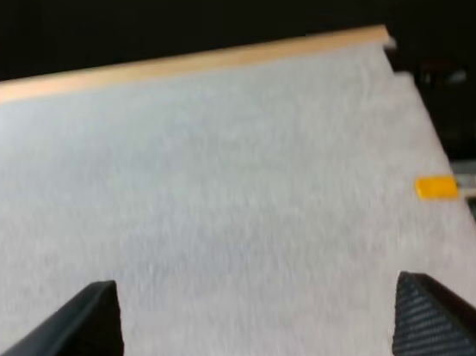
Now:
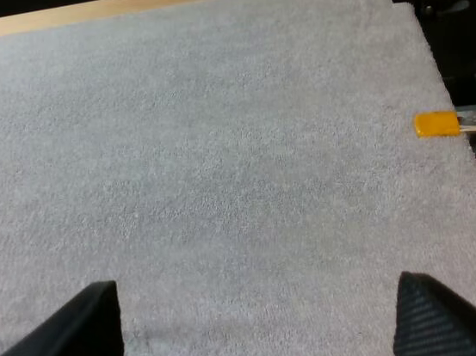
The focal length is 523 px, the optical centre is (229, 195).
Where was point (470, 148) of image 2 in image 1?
[468, 210]
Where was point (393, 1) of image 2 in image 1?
[395, 73]
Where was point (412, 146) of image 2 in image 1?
[413, 208]
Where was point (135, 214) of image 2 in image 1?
[150, 267]
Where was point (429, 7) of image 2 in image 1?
[428, 77]
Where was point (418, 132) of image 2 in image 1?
[419, 195]
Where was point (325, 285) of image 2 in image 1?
[332, 339]
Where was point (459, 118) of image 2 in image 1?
[457, 183]
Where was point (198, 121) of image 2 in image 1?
[210, 180]
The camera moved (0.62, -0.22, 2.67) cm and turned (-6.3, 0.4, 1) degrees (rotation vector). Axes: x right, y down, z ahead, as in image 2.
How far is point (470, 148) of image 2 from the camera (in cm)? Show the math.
In image 1: (468, 210)
Lens distortion: small
Corrected for the turn = (468, 210) rotated by (6.3, -0.4, -1) degrees = (464, 148)
Parallax in x = 464 - 470 = -6 px, too small to triangulate
Depth: about 45.0 cm
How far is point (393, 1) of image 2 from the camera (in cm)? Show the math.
In image 1: (395, 73)
Lens distortion: small
Corrected for the turn = (395, 73) rotated by (6.3, -0.4, -1) degrees = (394, 8)
Parallax in y = 8 - 1 = 7 px, too small to triangulate
Depth: about 61.0 cm
